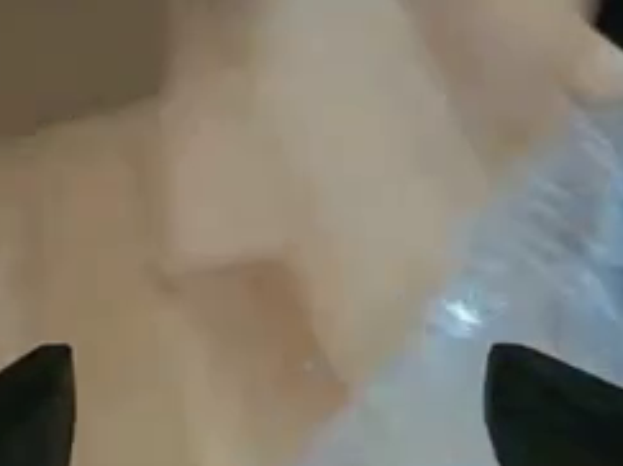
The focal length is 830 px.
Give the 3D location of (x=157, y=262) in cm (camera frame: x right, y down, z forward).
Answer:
(-5.3, 1.0, 28.3)

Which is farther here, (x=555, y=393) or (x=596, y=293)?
(x=596, y=293)

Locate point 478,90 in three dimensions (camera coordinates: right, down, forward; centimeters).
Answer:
(6.9, -6.0, 36.3)

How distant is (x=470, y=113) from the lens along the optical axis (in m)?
0.352

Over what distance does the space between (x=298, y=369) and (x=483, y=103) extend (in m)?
0.155

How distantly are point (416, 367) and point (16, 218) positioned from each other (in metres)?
0.148

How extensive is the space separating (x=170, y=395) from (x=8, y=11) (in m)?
0.140

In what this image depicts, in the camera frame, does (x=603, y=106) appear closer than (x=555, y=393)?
No

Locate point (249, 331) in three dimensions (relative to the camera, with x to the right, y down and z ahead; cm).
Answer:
(-2.1, 3.2, 26.8)

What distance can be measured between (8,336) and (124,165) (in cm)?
8.6

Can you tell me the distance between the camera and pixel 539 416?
95 mm

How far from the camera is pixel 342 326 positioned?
273 mm

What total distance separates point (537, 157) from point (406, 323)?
0.334ft

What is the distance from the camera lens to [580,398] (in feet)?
0.301

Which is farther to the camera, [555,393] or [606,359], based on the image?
[606,359]

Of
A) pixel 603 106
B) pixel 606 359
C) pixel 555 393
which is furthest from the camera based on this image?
pixel 603 106

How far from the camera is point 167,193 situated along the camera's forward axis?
0.998 feet

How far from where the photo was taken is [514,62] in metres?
0.378

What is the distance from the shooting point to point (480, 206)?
0.317 metres

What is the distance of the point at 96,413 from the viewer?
242 mm

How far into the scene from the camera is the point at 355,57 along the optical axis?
1.216 ft

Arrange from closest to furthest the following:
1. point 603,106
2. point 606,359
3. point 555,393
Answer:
1. point 555,393
2. point 606,359
3. point 603,106

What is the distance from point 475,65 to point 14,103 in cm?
19.7
